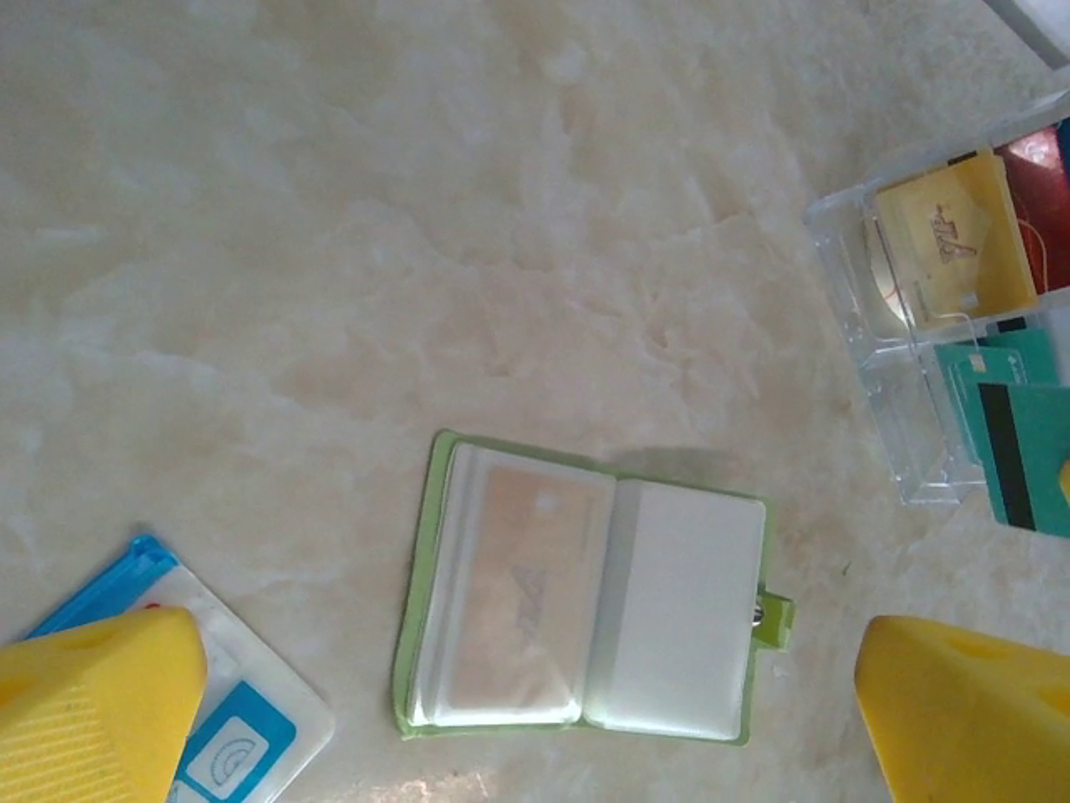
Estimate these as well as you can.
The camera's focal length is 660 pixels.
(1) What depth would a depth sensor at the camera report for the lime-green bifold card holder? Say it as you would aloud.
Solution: twenty-six centimetres
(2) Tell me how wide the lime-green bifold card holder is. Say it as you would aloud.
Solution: ten centimetres
